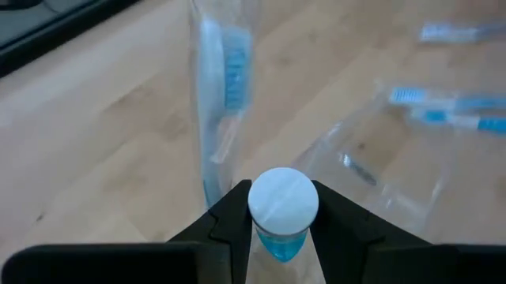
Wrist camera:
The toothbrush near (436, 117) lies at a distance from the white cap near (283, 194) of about 23.7 cm.
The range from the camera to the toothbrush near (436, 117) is 24.5 cm.
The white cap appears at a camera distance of 8.2 cm.
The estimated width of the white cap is 2.2 cm.
